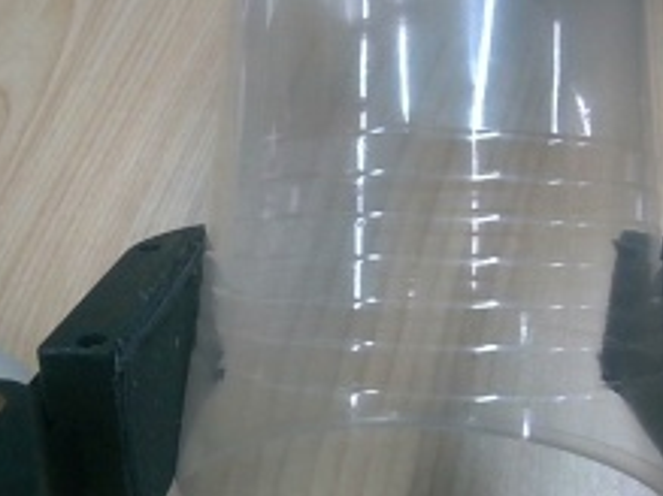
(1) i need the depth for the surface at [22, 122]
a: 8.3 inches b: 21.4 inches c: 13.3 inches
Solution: a
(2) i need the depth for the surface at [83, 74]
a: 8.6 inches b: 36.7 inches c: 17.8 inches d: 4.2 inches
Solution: a
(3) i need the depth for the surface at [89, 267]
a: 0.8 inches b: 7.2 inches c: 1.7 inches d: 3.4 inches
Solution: b
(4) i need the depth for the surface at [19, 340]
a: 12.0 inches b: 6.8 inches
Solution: b
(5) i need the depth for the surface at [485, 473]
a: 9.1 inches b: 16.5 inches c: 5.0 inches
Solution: c
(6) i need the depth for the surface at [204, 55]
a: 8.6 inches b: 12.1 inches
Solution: a
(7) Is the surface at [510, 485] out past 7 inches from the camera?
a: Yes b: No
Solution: b
